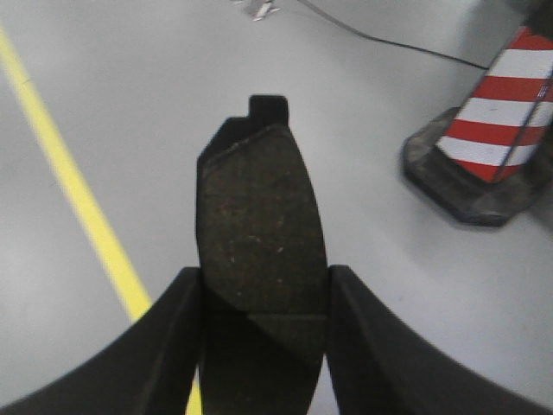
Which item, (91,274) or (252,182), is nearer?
(252,182)

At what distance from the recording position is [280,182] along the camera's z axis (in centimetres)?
13.3

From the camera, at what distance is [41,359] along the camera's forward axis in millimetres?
1072

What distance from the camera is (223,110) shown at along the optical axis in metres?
1.594

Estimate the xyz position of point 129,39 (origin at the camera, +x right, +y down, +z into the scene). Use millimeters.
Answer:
(-570, -627, 1813)

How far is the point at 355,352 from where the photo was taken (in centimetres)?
10.0

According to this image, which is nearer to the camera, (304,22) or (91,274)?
(91,274)

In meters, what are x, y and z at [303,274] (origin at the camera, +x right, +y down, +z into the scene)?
(0.012, 0.026, 0.130)

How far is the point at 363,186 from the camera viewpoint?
1395 mm

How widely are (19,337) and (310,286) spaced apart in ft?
3.971

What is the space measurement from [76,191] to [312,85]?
0.932m

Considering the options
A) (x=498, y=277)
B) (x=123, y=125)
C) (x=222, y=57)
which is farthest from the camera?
(x=222, y=57)

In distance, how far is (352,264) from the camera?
1242 millimetres

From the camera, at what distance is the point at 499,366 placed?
1099 millimetres

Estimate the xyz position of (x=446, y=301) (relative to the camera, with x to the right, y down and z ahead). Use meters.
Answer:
(0.495, 0.307, 1.184)

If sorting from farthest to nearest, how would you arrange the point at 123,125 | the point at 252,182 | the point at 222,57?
the point at 222,57 → the point at 123,125 → the point at 252,182

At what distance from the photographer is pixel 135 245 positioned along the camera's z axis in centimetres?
124.7

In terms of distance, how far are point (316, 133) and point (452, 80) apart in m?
0.624

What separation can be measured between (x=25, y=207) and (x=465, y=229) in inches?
52.61

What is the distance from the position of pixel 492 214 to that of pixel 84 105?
142.1 cm

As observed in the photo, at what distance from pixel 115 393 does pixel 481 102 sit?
1365mm

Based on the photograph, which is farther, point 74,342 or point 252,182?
point 74,342

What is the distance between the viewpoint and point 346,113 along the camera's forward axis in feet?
5.201
